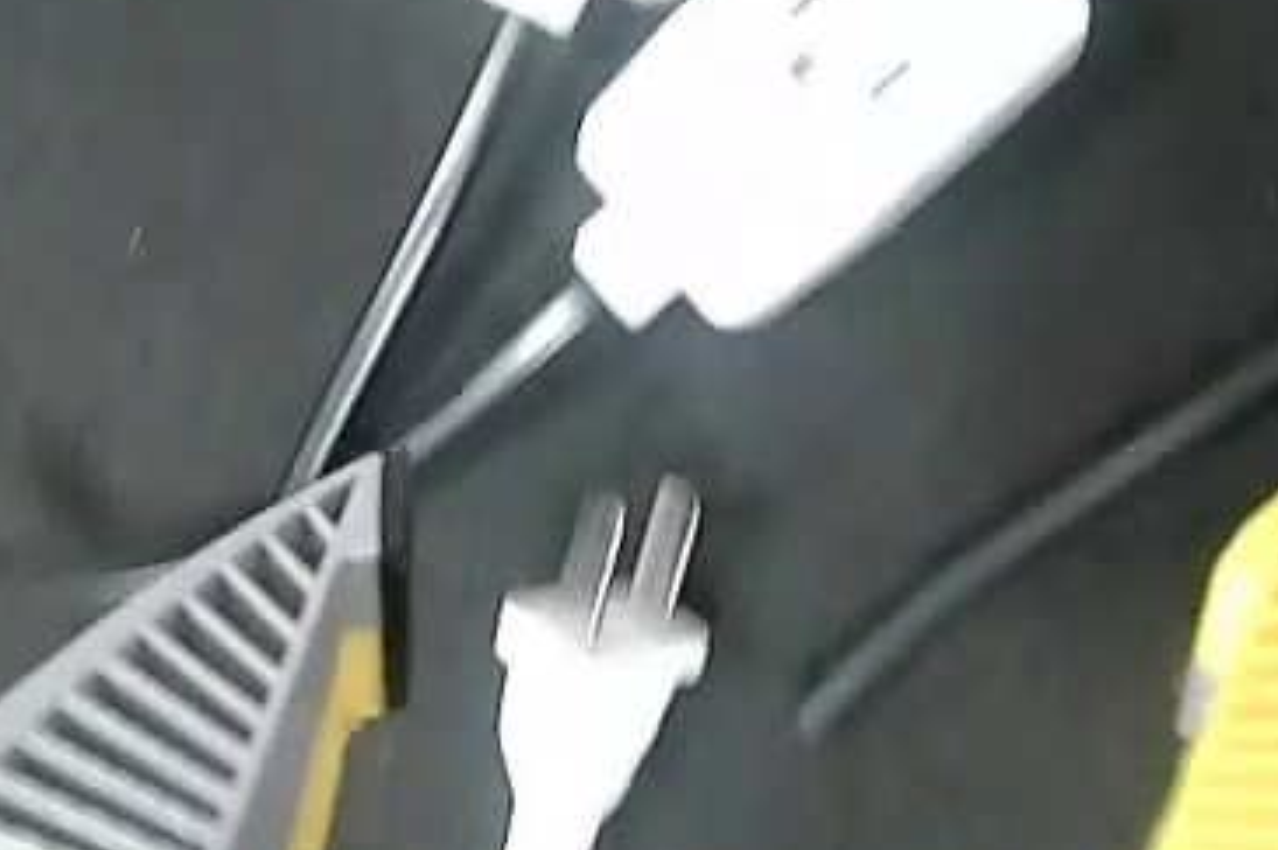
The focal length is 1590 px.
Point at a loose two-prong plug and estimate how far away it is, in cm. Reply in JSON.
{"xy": [586, 701], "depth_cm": 17.4}
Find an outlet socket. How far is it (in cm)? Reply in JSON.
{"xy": [828, 113], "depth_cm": 16.3}
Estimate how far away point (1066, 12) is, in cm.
15.6
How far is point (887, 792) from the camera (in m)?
0.175
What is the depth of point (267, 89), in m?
0.200
